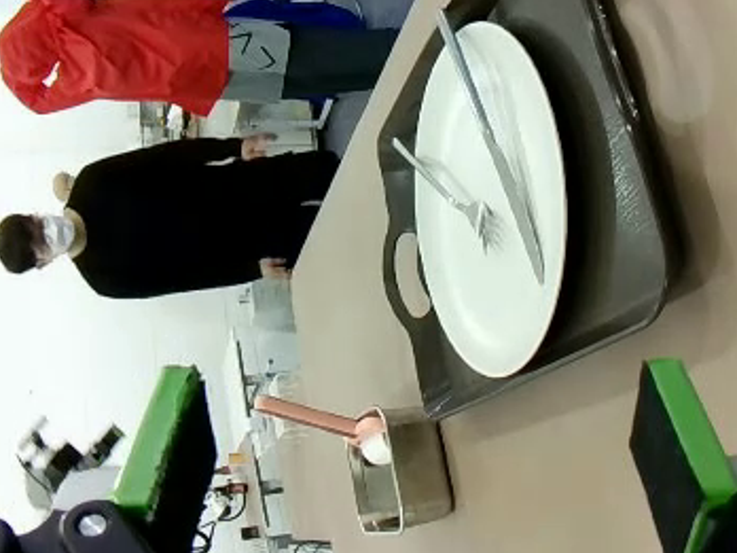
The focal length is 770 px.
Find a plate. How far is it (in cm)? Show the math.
Location: (494, 312)
Edges: (491, 24), (491, 376)
Span in the image = 376 - 24 = 352 px
Real span ~ 25.2 cm
Distance from the camera = focal length * real span / span in the image = 770 * 25.2 / 352 = 55.1 cm
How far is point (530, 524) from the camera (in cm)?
54.6
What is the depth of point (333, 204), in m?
1.075
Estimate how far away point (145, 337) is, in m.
4.306
